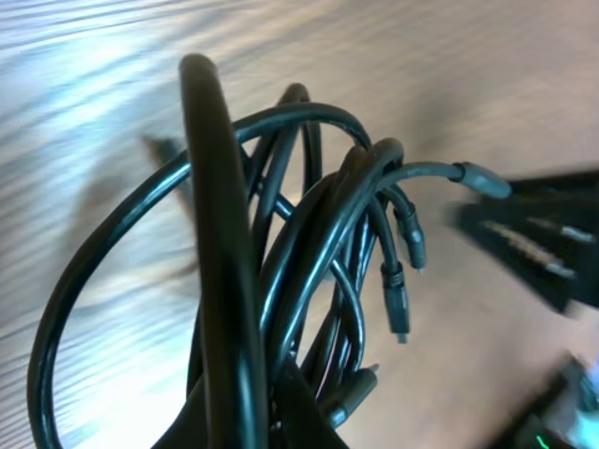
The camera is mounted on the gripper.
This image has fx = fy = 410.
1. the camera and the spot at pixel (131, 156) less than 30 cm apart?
Yep.
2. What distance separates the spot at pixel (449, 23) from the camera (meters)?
0.341 m.
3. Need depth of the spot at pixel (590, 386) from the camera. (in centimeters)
55.5 cm.
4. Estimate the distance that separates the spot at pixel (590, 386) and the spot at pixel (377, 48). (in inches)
20.8 in.
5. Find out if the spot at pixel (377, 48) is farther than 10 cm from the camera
Yep.
